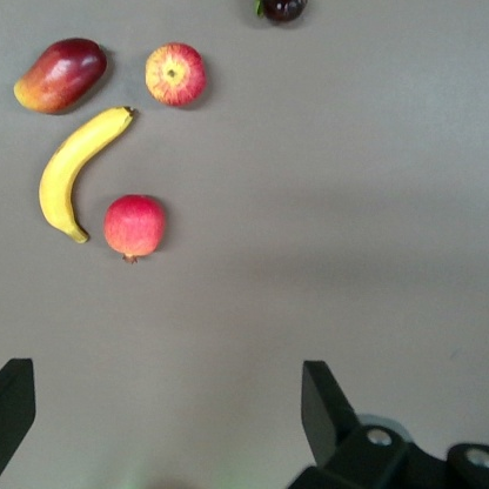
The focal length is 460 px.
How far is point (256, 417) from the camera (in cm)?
66.9
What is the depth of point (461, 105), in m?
0.581
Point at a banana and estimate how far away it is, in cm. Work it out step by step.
Pixel: (111, 124)
Edges: (56, 228), (100, 112)
Size in pixels = √((100 − 56)² + (228 − 112)²) = 124 px
True size ≈ 16.1 cm
Depth = focal length × true size / size in pixels = 460 × 16.1 / 124 = 59.7 cm
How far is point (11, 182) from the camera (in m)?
0.619
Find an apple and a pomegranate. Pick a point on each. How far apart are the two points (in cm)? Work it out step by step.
Apple: at (175, 72), depth ≈ 52.4 cm
Pomegranate: at (134, 219), depth ≈ 55.2 cm
Gap in the image plane ≈ 17.7 cm
Depth gap = 55.2 − 52.4 = 2.8 cm
Total distance = √(gap in the image plane² + depth gap²) = √(17.7² + 2.8²) = 17.9 cm
